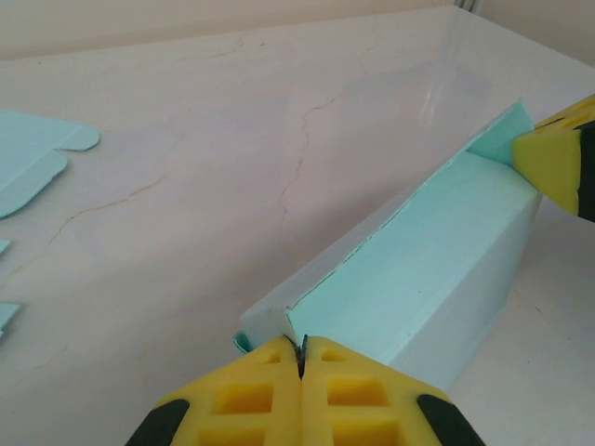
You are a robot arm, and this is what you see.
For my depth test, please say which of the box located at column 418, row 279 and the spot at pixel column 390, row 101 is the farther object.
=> the spot at pixel column 390, row 101
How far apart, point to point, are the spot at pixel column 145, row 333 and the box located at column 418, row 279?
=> approx. 16.3 centimetres
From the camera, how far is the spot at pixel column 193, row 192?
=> approx. 29.4 centimetres
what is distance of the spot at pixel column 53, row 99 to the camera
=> approx. 37.0 centimetres
